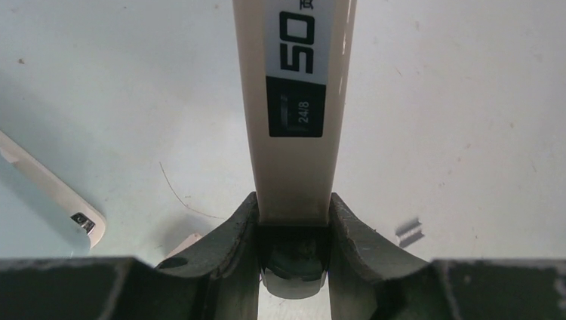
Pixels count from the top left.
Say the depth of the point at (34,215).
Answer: 15.8 centimetres
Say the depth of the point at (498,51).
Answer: 28.8 centimetres
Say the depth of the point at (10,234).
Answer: 15.6 centimetres
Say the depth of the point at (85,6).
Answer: 19.4 centimetres
